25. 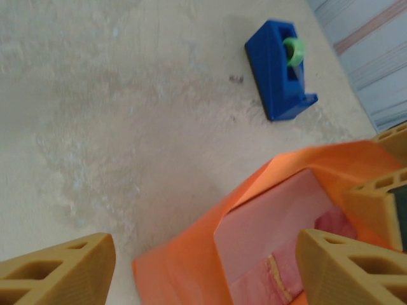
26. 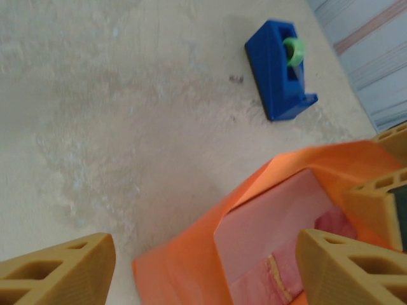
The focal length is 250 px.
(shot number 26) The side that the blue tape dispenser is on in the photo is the right.
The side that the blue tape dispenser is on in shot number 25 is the right.
